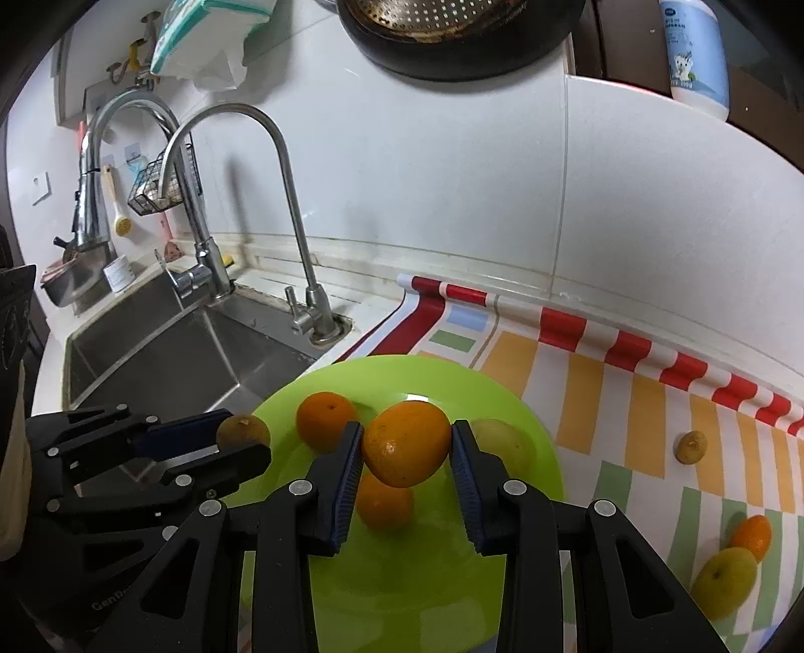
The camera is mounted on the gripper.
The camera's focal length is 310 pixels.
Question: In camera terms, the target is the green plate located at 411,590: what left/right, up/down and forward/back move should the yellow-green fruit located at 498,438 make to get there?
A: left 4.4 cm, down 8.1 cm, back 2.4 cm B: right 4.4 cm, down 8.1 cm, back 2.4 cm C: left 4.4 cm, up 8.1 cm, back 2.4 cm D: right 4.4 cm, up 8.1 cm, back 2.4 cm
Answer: A

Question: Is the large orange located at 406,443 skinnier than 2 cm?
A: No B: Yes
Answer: A

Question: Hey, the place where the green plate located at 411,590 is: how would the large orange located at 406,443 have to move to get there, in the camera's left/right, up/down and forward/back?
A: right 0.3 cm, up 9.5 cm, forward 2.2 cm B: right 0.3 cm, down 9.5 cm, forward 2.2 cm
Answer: B

